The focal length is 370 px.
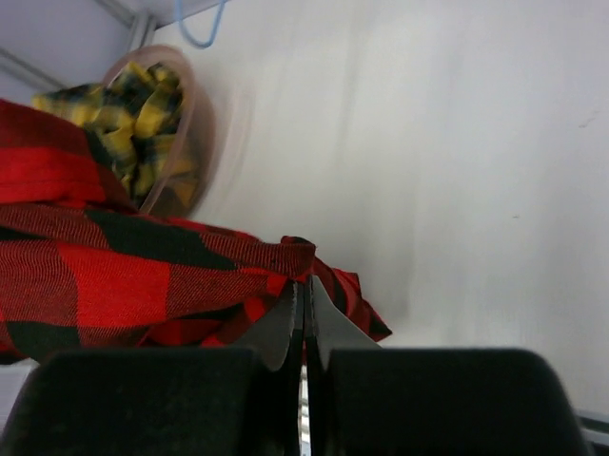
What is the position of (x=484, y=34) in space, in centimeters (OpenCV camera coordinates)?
(23.5, -26.4, 49.1)

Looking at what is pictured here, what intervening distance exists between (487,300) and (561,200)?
132 mm

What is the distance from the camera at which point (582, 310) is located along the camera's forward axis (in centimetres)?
35.6

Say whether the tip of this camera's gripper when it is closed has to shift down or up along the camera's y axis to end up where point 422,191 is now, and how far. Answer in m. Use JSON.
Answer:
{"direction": "up", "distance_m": 0.071}

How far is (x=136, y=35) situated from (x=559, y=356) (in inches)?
42.20

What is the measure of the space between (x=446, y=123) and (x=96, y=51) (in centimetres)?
83.9

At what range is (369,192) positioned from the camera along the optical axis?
0.508m

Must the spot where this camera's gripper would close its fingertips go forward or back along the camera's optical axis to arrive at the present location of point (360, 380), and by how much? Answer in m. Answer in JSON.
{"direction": "back", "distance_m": 0.116}

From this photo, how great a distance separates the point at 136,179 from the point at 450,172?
1.570 ft

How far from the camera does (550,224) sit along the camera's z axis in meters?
0.390

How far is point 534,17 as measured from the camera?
465 mm

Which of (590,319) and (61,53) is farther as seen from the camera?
(61,53)

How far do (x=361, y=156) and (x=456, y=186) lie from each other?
14.2 centimetres

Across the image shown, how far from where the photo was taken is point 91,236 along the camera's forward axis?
145 millimetres

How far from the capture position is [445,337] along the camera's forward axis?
40.9 centimetres

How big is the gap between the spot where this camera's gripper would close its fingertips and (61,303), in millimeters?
103

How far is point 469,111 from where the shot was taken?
0.471m

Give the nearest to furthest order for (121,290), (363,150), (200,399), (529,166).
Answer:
(200,399) < (121,290) < (529,166) < (363,150)

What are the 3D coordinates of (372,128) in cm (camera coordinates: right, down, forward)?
(9.2, -14.9, 53.6)

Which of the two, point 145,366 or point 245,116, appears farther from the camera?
point 245,116

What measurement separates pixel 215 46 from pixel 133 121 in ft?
1.034

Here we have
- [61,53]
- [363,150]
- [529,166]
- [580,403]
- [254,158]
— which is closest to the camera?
[580,403]

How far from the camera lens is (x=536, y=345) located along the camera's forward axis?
367 mm

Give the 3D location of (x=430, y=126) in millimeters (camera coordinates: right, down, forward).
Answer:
(162, -140, 491)

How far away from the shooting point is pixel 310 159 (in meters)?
0.575

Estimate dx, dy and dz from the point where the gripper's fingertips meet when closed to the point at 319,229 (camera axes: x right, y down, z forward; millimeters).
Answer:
(17, -23, 382)

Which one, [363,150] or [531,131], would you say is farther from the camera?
[363,150]
